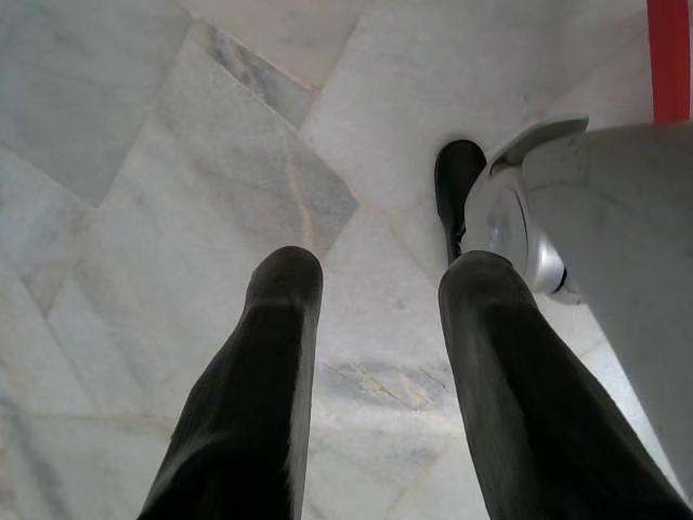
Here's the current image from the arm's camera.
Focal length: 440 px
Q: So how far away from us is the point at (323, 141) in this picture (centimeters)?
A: It's about 60 cm away.
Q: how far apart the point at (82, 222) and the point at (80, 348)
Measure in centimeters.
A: I'd say 21 cm.
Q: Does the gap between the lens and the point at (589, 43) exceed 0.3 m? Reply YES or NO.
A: YES
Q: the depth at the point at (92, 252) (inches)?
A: Approximately 27 in.
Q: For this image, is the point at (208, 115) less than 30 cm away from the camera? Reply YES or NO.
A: NO
